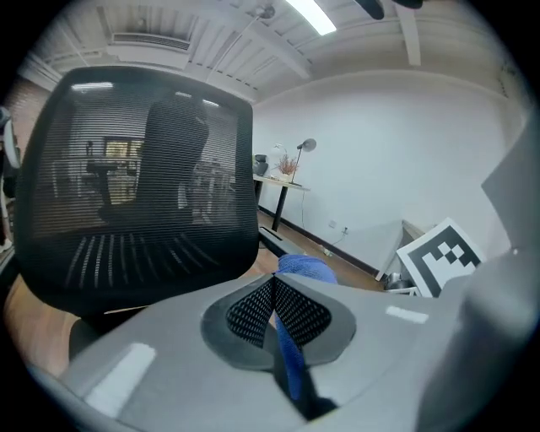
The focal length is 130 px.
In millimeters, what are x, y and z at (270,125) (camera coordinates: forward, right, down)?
(2498, -7, -1908)

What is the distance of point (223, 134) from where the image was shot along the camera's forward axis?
0.238 m

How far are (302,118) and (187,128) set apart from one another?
2.354 m

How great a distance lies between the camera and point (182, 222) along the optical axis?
19.2cm

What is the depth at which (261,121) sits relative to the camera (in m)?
2.745

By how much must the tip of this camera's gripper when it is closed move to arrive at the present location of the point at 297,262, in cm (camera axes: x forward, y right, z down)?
(4.0, 2.5, 1.0)

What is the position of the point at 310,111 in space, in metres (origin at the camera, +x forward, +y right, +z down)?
(1.770, 0.659, -1.681)

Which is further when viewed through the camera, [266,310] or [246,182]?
[246,182]

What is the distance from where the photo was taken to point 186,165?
7.60 inches

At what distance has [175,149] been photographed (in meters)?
0.177

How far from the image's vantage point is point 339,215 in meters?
1.563

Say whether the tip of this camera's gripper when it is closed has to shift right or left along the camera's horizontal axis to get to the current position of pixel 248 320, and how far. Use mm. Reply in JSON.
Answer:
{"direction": "left", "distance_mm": 23}

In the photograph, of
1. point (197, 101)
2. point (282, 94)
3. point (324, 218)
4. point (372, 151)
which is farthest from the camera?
point (282, 94)

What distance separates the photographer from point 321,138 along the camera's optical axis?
5.528 feet

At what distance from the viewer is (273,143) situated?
8.006ft

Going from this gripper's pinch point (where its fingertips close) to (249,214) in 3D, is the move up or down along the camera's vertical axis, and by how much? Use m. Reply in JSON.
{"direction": "up", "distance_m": 0.047}

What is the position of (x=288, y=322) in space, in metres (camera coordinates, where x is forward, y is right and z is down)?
(0.080, 0.014, 0.086)

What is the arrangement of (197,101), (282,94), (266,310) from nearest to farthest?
(266,310), (197,101), (282,94)

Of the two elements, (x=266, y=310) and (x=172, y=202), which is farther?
(x=172, y=202)

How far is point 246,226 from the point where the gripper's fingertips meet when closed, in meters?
0.166

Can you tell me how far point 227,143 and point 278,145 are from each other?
1257 millimetres

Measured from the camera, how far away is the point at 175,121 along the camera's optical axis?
17.1 centimetres

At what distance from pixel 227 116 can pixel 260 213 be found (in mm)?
2356

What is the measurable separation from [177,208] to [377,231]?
1.745 metres

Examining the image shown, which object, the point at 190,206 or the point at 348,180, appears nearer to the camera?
the point at 190,206

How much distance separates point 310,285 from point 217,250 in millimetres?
204

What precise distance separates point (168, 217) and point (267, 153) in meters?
2.724
